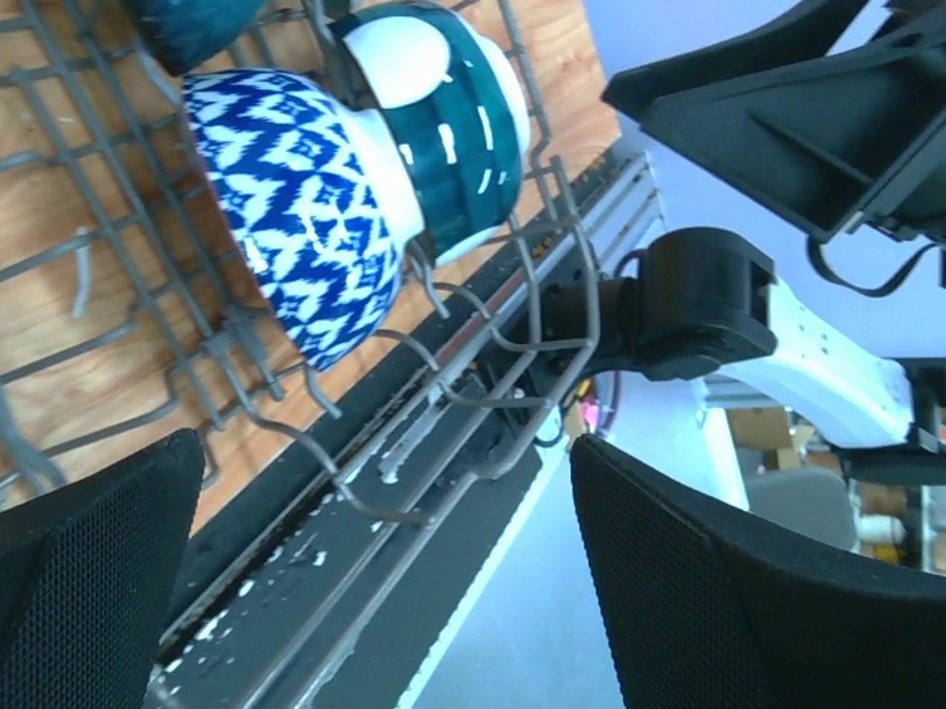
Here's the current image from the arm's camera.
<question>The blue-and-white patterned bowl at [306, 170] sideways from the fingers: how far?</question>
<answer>Left by 0.025 metres.</answer>
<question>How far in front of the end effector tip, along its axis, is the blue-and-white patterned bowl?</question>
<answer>0.086 metres.</answer>
